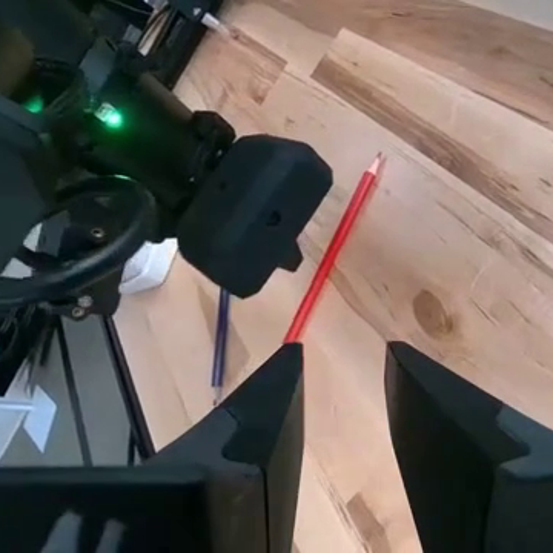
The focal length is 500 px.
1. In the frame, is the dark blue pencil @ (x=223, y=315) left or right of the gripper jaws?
left
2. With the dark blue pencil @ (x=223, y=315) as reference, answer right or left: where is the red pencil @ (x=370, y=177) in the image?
right
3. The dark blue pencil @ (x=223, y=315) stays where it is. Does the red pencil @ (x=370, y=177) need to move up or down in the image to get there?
down
